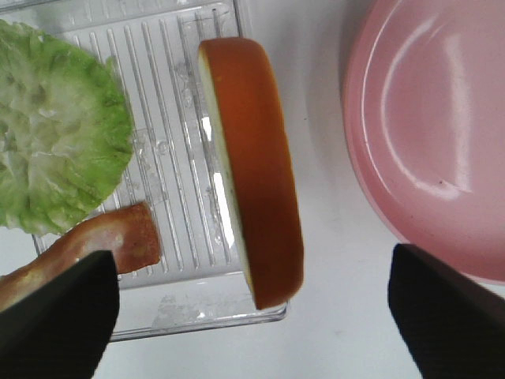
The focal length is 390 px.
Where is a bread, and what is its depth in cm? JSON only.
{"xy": [256, 166], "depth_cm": 11.2}
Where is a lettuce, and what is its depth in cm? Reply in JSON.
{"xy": [55, 142], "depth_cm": 22.9}
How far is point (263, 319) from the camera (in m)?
0.27
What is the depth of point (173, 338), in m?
0.28
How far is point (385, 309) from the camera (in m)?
0.27
